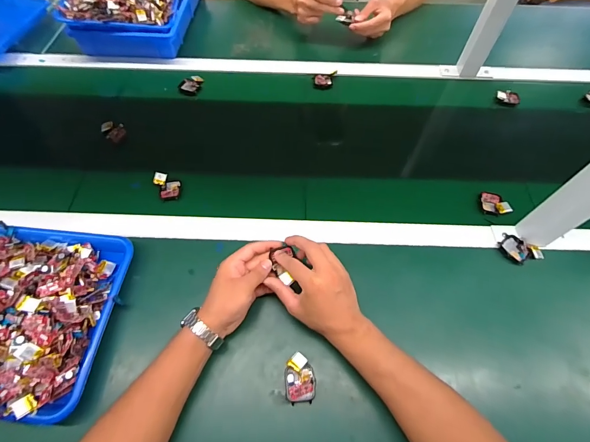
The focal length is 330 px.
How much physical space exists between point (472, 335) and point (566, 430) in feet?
0.490

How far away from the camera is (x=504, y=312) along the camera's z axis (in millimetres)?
473

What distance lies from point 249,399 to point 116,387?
0.175 m

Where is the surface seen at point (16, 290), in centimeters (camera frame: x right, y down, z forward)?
(-37.4, 9.4, 43.8)

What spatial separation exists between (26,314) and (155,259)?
169 mm

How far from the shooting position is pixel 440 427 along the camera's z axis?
0.353 metres

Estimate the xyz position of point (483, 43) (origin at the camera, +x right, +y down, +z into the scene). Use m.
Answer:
(0.392, -0.369, 0.677)

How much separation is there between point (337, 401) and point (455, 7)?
3.130ft

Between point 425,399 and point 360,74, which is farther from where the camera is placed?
point 360,74

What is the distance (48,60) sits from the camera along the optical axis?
74.2 cm

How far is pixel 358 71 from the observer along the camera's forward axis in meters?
0.738

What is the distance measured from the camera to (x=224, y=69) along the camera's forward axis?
0.740 m

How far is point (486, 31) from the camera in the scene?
2.147 ft

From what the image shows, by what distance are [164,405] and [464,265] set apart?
1.507ft

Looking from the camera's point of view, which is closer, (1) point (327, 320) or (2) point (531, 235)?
(1) point (327, 320)

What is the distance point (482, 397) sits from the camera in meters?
0.425

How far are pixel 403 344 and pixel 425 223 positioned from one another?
239 millimetres

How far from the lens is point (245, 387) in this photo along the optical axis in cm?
42.2

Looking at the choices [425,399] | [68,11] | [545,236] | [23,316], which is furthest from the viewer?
[68,11]

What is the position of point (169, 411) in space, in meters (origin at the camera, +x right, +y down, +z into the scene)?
(-0.145, 0.221, 0.377)

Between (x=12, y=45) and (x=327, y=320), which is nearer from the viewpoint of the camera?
(x=327, y=320)

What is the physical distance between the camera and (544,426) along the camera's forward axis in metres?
0.420

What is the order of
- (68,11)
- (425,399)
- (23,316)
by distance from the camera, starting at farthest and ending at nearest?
(68,11)
(23,316)
(425,399)
